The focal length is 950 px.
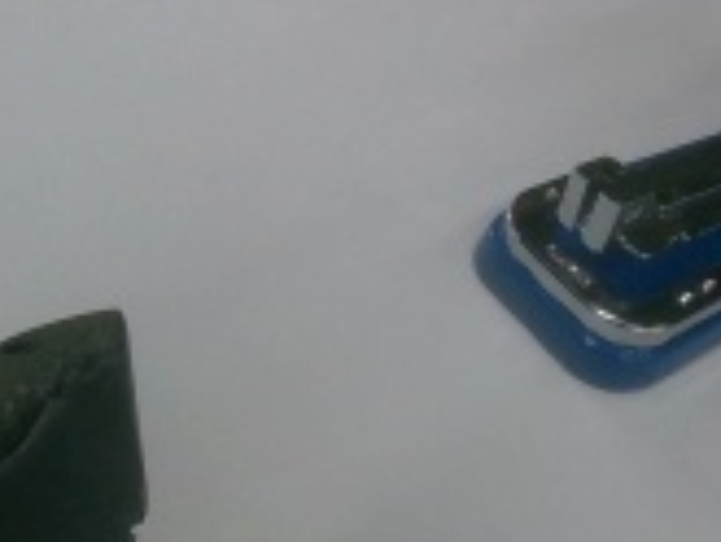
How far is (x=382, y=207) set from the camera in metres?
0.253

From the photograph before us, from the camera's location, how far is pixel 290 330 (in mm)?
219

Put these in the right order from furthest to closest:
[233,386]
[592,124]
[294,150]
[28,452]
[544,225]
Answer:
[592,124] > [294,150] > [544,225] > [233,386] > [28,452]

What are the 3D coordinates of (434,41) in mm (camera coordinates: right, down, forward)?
(25, -76, 314)

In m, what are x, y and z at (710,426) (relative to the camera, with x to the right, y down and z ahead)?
(0.080, 0.036, 0.210)

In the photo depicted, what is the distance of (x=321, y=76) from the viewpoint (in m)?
0.292

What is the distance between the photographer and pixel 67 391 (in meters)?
0.082

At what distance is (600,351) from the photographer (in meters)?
0.212

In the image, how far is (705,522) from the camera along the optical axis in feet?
0.629

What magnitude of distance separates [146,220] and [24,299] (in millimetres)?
36

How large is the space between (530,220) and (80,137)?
0.395 ft

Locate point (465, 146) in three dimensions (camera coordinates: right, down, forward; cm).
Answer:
(3.1, -3.6, 27.5)

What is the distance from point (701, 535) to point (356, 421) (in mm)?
76

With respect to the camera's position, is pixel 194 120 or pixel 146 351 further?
pixel 194 120

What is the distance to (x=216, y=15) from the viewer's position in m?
0.309

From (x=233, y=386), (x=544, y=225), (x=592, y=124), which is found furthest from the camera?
(x=592, y=124)

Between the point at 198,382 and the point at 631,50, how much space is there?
203 millimetres

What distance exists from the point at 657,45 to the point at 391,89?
0.108 meters

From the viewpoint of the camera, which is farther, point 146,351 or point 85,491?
point 146,351

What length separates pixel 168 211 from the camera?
243 millimetres

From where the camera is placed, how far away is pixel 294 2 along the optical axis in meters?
0.321

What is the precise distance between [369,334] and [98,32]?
139mm
